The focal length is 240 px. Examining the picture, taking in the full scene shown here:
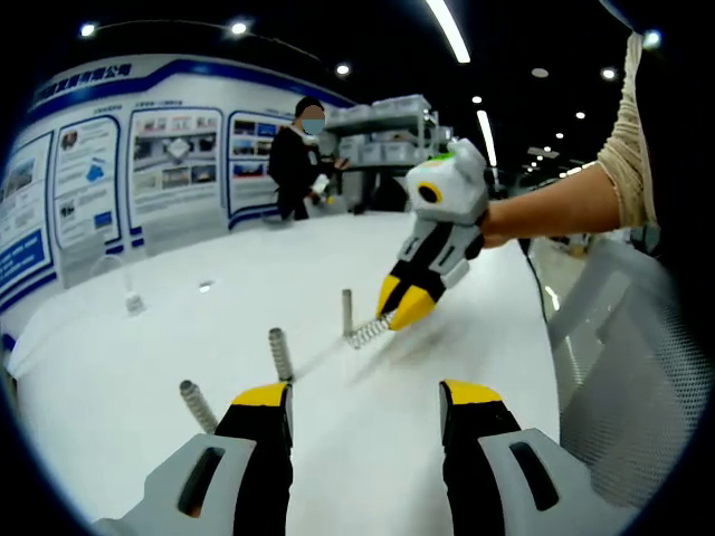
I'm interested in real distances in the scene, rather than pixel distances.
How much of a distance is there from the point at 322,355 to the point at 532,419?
222 mm

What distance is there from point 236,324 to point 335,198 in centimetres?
155.0

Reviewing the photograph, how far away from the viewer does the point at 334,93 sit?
2702 mm

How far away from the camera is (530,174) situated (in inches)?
163.25

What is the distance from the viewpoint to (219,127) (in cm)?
161.6

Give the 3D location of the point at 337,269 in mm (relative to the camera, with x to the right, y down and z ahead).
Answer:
(-50, -9, 508)

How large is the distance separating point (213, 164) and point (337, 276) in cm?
205.2

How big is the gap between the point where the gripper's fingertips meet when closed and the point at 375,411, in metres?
0.081

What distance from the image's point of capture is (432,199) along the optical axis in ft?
0.717

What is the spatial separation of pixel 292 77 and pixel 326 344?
3.164 m

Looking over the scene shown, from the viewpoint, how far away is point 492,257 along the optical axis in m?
0.625

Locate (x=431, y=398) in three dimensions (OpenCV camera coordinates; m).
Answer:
(0.063, 0.111, 0.184)

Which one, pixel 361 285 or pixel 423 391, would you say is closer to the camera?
pixel 423 391

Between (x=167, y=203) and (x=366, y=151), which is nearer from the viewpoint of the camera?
(x=167, y=203)

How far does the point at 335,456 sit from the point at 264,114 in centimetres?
279.5

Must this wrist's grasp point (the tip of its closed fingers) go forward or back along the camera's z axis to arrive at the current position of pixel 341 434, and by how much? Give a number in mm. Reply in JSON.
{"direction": "forward", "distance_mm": 35}

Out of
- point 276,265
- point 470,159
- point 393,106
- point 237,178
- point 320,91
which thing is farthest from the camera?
point 320,91

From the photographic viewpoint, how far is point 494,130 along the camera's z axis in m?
3.728

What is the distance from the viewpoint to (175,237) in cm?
79.9

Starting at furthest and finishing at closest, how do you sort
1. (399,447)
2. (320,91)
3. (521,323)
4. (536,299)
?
(320,91), (536,299), (521,323), (399,447)

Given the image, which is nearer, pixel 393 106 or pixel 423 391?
pixel 423 391

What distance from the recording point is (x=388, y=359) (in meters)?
0.239

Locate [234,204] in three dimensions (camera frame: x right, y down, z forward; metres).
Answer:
(-1.238, -0.669, 2.007)

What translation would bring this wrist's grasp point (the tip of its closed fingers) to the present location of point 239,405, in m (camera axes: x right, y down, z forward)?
(-0.052, -0.006, -0.040)

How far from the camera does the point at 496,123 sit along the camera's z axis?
356.5 centimetres

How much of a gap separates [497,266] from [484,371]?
16.57 inches

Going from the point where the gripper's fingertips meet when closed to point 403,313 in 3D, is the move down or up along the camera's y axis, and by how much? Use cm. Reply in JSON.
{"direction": "up", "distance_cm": 2.2}
